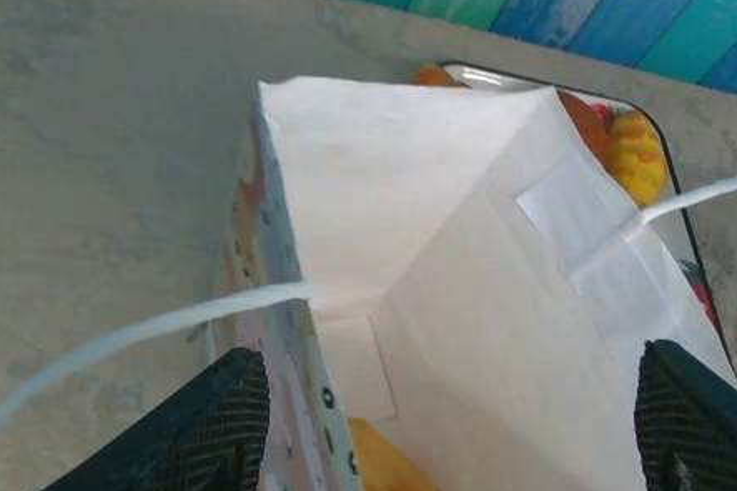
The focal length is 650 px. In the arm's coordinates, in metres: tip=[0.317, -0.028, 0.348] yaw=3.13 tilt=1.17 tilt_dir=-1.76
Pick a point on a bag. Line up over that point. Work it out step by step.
Bag: pixel (463, 252)
Going straight down, the gripper lands at: (324, 487)
Error right in the picture ≈ 0.077 m
Error up in the picture ≈ 0.129 m
Picture right, in the arm's axes = (cos(yaw), sin(yaw)) = (cos(3.13), sin(3.13)) = (-1.000, 0.012)
Picture up, in the arm's axes = (-sin(yaw), cos(yaw)) = (-0.012, -1.000)
Move = error right × picture right + error up × picture up = 0.077 × (-1.000, 0.012) + 0.129 × (-0.012, -1.000) = (-0.079, -0.128) m
Goal = tip + move = (0.317, -0.028) + (-0.079, -0.128) = (0.238, -0.156) m
Length of the move = √((-0.079)² + (-0.128)²) = 0.150 m
Lined up already (within 0.02 m)? 0.150 ≥ 0.02, so no
